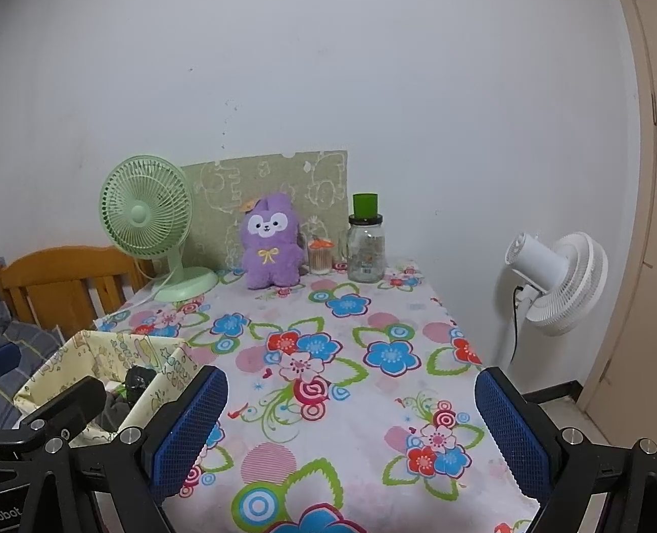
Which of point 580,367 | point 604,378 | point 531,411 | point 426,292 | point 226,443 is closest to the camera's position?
point 531,411

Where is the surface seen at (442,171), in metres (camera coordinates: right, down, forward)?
(0.286, -0.245, 0.726)

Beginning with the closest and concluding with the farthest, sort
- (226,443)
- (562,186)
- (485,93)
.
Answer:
(226,443), (485,93), (562,186)

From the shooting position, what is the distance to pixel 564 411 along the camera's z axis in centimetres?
97.2

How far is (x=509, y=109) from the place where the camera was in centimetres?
65.8

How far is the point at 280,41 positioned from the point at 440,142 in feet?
1.558

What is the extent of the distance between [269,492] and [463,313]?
0.788 metres

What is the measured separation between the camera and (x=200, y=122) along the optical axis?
0.676m

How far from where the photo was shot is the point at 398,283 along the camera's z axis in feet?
2.135

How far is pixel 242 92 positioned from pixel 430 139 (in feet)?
1.566

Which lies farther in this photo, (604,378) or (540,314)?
(604,378)

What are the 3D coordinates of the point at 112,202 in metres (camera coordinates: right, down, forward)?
(-0.439, -0.134, 0.511)

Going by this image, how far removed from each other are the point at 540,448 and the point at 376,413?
0.293 meters

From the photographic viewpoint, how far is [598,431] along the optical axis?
80.4 cm

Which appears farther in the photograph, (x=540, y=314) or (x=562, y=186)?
(x=562, y=186)

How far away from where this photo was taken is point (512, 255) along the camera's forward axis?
0.669 meters

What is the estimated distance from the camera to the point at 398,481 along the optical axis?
23.3 centimetres

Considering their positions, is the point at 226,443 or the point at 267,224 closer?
the point at 226,443

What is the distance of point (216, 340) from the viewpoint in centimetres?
48.5

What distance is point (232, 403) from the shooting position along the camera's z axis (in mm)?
349

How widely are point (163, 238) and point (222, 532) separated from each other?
20.83 inches

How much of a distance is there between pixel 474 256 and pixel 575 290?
0.314 metres

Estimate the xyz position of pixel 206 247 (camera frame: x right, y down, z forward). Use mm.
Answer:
(-327, -53, 788)
